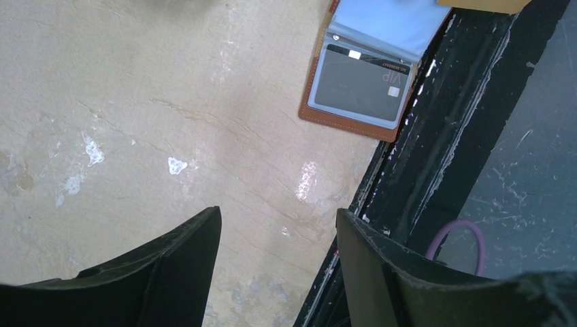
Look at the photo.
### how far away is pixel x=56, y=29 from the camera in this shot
23.1 centimeters.

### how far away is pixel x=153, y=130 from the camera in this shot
26.1 centimeters.

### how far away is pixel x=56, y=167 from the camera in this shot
25.4 centimeters.

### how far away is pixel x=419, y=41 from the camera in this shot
26.6 centimeters.

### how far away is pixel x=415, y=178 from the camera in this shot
31.6 centimeters.

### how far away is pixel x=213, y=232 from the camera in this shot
13.0 centimeters.

